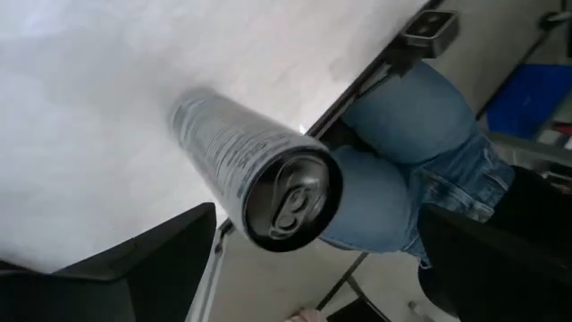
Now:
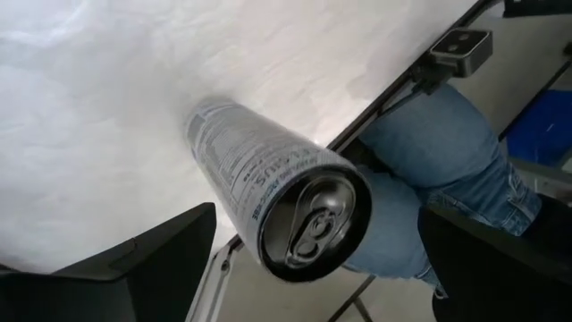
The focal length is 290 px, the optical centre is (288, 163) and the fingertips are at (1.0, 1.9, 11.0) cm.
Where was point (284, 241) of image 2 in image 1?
[266, 216]
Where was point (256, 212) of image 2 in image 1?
[239, 192]
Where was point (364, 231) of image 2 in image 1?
[337, 203]
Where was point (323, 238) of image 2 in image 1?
[301, 212]
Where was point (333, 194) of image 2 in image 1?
[308, 172]
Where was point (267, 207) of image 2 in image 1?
[248, 186]
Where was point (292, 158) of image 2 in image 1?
[269, 143]
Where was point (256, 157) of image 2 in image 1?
[237, 144]
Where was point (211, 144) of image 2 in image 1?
[196, 134]
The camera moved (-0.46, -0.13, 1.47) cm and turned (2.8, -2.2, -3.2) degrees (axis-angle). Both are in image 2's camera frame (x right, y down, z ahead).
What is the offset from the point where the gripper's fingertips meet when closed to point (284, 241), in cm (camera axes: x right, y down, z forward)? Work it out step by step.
Same point in image 1: (266, 216)
Lens distortion: small
With the camera's turn undone = (266, 216) rotated by (-2.8, 2.2, 3.2) degrees = (274, 230)
Disparity in y = 230 - 241 = -11 px
Pixels from centre = 230 - 163 = 67 px
Depth = (focal length * move down - pixels from centre * move ahead) / disparity = (290 * (-0.13) - 67 * 1.47) / (-11) = (-37.7 - 98.49) / (-11) = -136.19 / (-11) = 12.4 cm
Right of the camera = (x - centre x) * depth / focal length = (284 - 288) * 12.4 / 290 = -0.2 cm
Down from the camera = (y - centre y) * depth / focal length = (241 - 163) * 12.4 / 290 = 3.3 cm
Offset = (right, down, depth) - fingertips = (-0.2, 3.3, 12.4) - (1.0, 1.9, 11.0) = (-1.2, 1.4, 1.4) cm
Would closing now pinch that exact spot? no
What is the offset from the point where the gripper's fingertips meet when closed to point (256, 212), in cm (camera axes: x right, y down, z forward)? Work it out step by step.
Same point in image 1: (239, 192)
Lens distortion: small
With the camera's turn undone = (239, 192) rotated by (-2.8, 2.2, 3.2) degrees = (248, 204)
Disparity in x = 248 - 256 = -8 px, too small to triangulate
Depth ~ 11.0 cm
Right of the camera = (x - centre x) * depth / focal length = (256 - 288) * 11.0 / 290 = -1.2 cm
Down from the camera = (y - centre y) * depth / focal length = (212 - 163) * 11.0 / 290 = 1.9 cm
Offset = (right, down, depth) - fingertips = (-1.2, 1.9, 11.0) - (1.0, 1.9, 11.0) = (-2.2, 0.0, 0.0) cm
Would closing now pinch that exact spot? maybe
